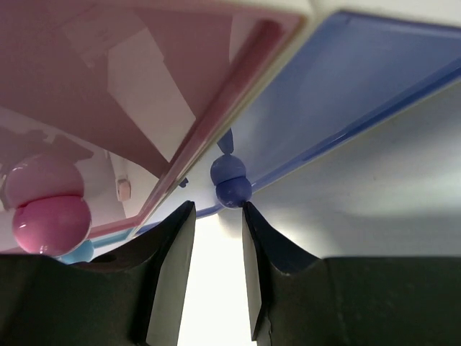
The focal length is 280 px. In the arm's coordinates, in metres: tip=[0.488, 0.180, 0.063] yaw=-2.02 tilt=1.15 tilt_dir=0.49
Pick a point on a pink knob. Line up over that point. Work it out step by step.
Pink knob: pixel (50, 226)
Spot straight below the gripper: (229, 206)
Offset right in the picture ≈ 0.019 m (as if seen from straight overhead; perspective puts the point's pixel left of the landing spot)
Offset up in the picture ≈ 0.017 m (as if seen from straight overhead; perspective puts the point's pixel below the landing spot)
Picture right, in the arm's axes = (cos(yaw), sin(yaw)) = (cos(-2.02), sin(-2.02)) = (-0.434, -0.901)
Picture up, in the arm's axes = (-sin(yaw), cos(yaw)) = (0.901, -0.434)
Move = offset right × picture right + offset up × picture up = 0.019 × (-0.434, -0.901) + 0.017 × (0.901, -0.434) = (0.007, -0.024) m
New position = tip + move = (0.488, 0.180) + (0.007, -0.024) = (0.495, 0.156) m
Length of the move = √(0.007² + (-0.024)²) = 0.025 m
Lined up already (within 0.02 m)? 0.025 ≥ 0.02, so no
